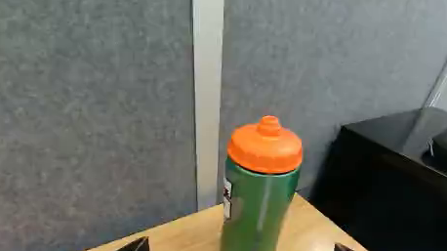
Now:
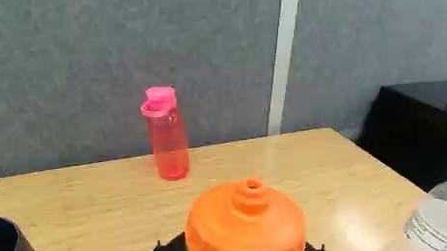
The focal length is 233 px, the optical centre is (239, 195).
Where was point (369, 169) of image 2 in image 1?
out of view
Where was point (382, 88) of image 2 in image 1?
[342, 128]
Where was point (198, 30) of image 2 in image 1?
[15, 57]
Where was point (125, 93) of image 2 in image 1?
out of view
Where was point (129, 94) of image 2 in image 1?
out of view
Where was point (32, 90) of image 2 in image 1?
out of view
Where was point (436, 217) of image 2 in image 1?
out of view
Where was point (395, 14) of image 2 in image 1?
[356, 34]
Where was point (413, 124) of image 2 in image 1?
[384, 177]
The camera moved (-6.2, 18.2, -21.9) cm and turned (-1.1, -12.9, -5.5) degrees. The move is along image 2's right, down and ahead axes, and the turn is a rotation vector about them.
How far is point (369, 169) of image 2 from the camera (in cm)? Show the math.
Same point in image 1: out of view, so can't triangulate
Estimated depth ~ 53.8 cm
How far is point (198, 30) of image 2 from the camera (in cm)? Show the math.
Same point in image 1: (15, 57)
Lens distortion: too large to triangulate
Estimated depth ~ 46.8 cm
